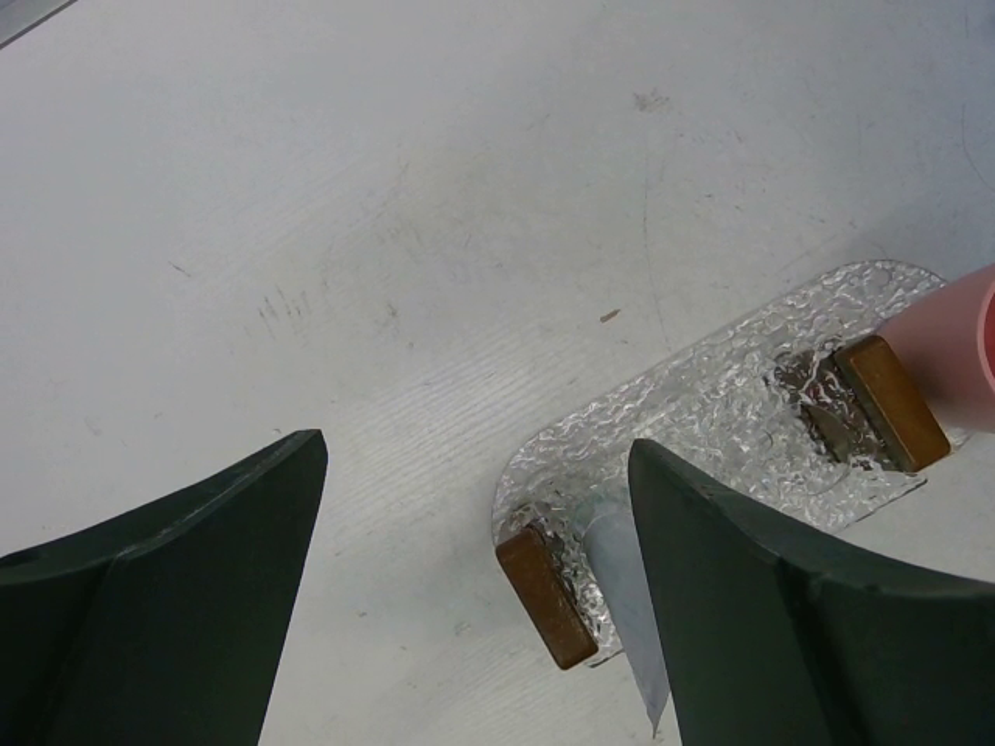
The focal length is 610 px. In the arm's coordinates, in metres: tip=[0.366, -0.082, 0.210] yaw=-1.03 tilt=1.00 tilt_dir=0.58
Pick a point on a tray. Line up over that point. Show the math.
Tray: pixel (684, 407)
Spot straight below the gripper: (511, 450)
Gap right in the image ≈ 0.097 m
Gap up in the image ≈ 0.023 m
Image right, in the arm's axes = (cos(yaw), sin(yaw)) = (cos(-1.03), sin(-1.03)) = (0.515, -0.857)
Image up, in the arm's axes = (-sin(yaw), cos(yaw)) = (0.857, 0.515)
Move = gap right × image right + gap up × image up = 0.097 × (0.515, -0.857) + 0.023 × (0.857, 0.515) = (0.070, -0.071) m
Target = tip + move = (0.366, -0.082) + (0.070, -0.071) = (0.436, -0.153) m
Length of the move = √(0.070² + (-0.071)²) = 0.100 m
Lined up before moving (within 0.02 m)? 0.100 ≥ 0.02, so no
